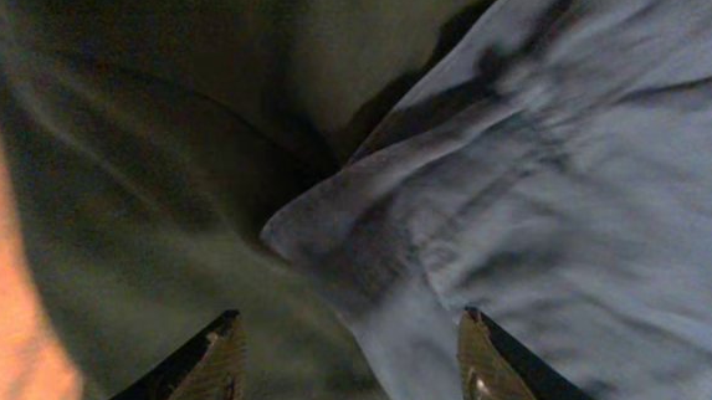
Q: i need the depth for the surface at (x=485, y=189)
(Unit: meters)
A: Roughly 0.130 meters.
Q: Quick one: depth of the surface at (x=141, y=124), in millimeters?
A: Roughly 132 millimeters.
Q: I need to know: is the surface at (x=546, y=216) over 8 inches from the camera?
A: Nope.
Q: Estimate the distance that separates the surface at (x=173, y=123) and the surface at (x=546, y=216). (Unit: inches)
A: Roughly 5.0 inches.
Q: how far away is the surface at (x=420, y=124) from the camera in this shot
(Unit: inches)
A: Roughly 5.2 inches.
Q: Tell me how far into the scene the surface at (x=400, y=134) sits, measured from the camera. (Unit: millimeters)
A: Roughly 133 millimeters.
